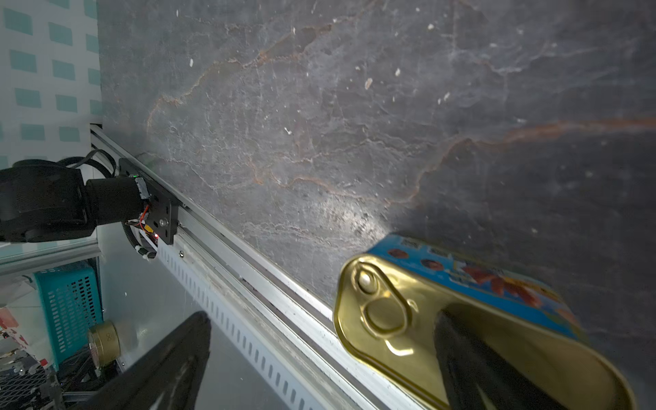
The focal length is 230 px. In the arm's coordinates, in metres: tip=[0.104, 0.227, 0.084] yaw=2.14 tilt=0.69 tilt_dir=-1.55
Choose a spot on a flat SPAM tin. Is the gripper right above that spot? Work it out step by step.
Flat SPAM tin: pixel (390, 320)
Spot straight below the gripper: (351, 294)
Error right in the picture ≈ 0.020 m
Error up in the picture ≈ -0.006 m
Picture right, in the arm's axes = (cos(yaw), sin(yaw)) = (cos(2.14), sin(2.14)) = (-0.539, 0.842)
Picture up, in the arm's axes = (-sin(yaw), cos(yaw)) = (-0.842, -0.539)
Move = error right × picture right + error up × picture up = 0.020 × (-0.539, 0.842) + (-0.006) × (-0.842, -0.539) = (-0.006, 0.020) m
New position = tip + move = (0.104, 0.227) + (-0.006, 0.020) = (0.098, 0.247) m
Distance to move = √((-0.006)² + 0.020²) = 0.021 m
Lined up (within 0.02 m)? 0.021 ≥ 0.02, so no
